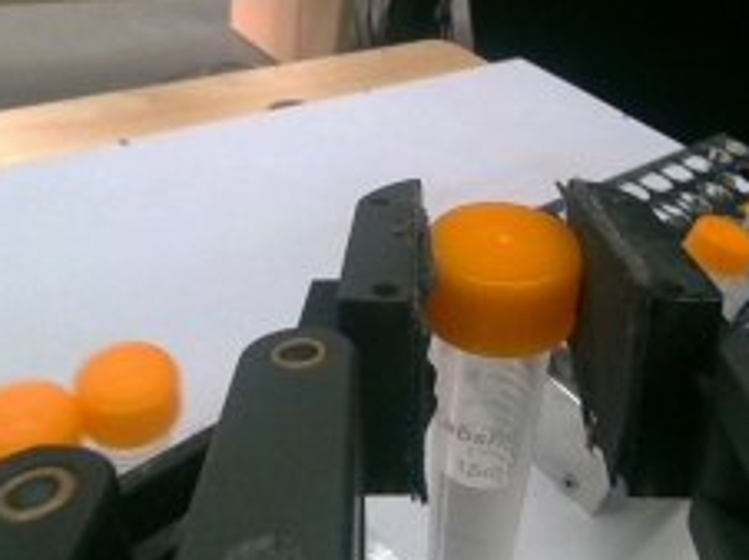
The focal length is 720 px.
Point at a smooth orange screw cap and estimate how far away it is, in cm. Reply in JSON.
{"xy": [124, 382], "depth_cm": 14.7}
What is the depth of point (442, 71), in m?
0.677
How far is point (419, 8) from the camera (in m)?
1.590
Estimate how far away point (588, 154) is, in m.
0.553
